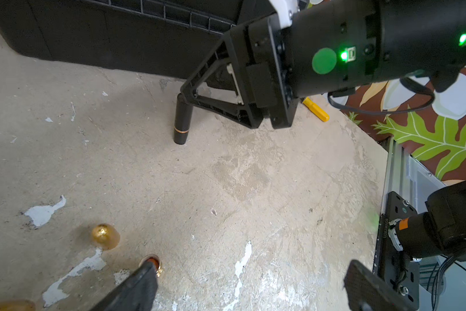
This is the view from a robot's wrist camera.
### How far is the yellow-handled screwdriver at (x=314, y=108) displaced sideways from the gripper fingers?
Right 14 cm.

### How far must the jaws travel forward to reach the level of the yellow-handled screwdriver at (x=314, y=108)?
40 cm.

